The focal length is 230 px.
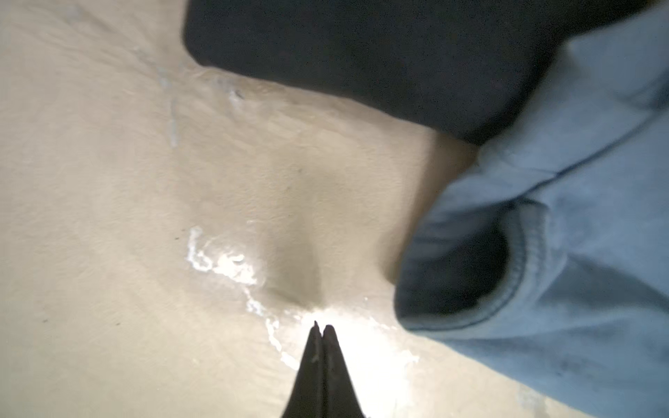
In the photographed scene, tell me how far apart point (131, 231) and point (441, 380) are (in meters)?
0.159

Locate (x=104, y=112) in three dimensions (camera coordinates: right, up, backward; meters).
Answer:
(-0.084, 0.032, -0.090)

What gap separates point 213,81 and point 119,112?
3.8 centimetres

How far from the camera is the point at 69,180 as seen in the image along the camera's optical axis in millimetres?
94

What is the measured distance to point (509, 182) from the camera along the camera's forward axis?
8.5cm

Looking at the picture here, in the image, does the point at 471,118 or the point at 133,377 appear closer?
the point at 471,118

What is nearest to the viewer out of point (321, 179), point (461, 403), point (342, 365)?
point (342, 365)

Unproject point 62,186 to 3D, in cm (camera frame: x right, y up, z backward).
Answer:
(-10.4, 0.6, -9.4)

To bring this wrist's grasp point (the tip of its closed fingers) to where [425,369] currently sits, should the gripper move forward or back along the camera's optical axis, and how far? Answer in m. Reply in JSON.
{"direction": "forward", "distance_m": 0.022}

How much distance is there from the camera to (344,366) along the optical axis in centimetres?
7.1

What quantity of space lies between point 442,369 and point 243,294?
0.104m

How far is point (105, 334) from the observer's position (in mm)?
105

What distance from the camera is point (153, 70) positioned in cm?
8.9

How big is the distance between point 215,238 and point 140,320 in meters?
0.050

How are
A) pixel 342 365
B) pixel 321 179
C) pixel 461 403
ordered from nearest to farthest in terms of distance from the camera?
1. pixel 342 365
2. pixel 321 179
3. pixel 461 403

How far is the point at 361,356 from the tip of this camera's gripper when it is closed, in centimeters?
3.4

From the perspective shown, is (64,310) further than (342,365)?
Yes

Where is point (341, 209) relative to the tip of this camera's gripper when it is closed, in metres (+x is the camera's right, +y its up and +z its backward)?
(0.009, 0.048, -0.007)

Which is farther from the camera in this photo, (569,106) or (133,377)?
(133,377)

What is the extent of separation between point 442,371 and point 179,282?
0.132 metres

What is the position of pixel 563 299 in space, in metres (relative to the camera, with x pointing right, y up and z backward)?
(0.100, -0.037, -0.097)

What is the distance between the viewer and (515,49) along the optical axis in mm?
79

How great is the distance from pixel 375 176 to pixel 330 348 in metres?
0.063

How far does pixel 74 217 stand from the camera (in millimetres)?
96

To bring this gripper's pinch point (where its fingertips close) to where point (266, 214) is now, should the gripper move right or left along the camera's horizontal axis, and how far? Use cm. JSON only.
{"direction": "left", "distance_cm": 2.3}

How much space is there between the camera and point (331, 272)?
10.6 cm

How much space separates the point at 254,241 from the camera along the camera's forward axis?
0.101 m
